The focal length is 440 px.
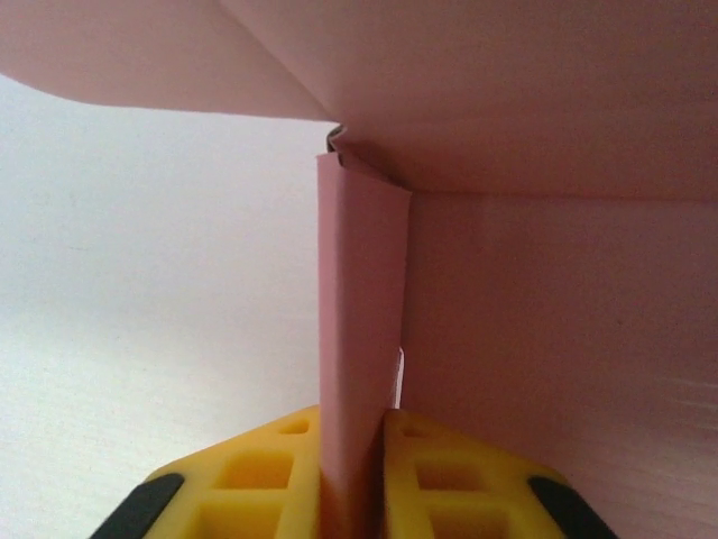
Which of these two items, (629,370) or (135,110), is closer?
(629,370)

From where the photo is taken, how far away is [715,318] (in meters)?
0.099

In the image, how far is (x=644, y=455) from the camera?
0.101m

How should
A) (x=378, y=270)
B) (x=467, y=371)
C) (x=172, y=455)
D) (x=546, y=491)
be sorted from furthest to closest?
1. (x=172, y=455)
2. (x=467, y=371)
3. (x=378, y=270)
4. (x=546, y=491)

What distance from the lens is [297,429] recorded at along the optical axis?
0.270ft

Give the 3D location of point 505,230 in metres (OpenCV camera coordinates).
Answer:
(0.038, -0.010, 0.112)

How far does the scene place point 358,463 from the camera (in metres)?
0.071

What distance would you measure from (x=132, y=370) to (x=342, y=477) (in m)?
0.102

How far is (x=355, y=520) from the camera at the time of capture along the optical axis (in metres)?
0.068

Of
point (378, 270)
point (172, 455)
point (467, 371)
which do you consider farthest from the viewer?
point (172, 455)

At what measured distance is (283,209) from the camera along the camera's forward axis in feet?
0.436

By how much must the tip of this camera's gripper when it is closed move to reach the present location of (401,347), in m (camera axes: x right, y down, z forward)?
(0.010, -0.014, 0.023)

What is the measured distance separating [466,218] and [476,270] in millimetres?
14

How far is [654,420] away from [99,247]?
0.169m

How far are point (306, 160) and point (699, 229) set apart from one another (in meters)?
0.102

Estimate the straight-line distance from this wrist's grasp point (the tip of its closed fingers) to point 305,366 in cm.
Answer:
3.7

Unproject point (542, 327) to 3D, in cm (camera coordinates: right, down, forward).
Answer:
(4.7, 1.4, 10.9)

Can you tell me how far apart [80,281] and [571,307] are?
15.4 centimetres

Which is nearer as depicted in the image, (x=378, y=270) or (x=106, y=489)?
(x=378, y=270)

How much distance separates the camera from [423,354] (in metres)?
0.116

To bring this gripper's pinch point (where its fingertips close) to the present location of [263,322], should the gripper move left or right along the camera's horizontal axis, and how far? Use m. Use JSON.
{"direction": "left", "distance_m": 0.029}

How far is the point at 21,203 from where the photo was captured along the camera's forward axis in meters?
0.160

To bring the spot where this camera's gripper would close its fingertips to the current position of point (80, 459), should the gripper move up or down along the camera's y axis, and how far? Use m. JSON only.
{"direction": "down", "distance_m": 0.027}

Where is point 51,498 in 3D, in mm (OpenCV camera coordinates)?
(-100, 75, 143)

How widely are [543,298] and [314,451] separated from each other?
69 millimetres

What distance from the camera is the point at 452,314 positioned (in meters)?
0.115

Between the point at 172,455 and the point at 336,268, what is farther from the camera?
the point at 172,455
